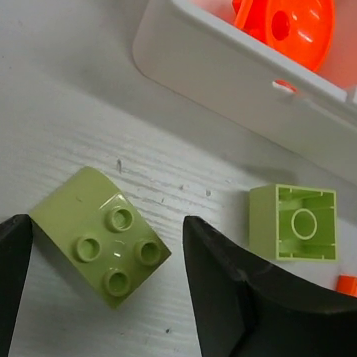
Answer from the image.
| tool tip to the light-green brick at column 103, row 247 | 0.5 in. |
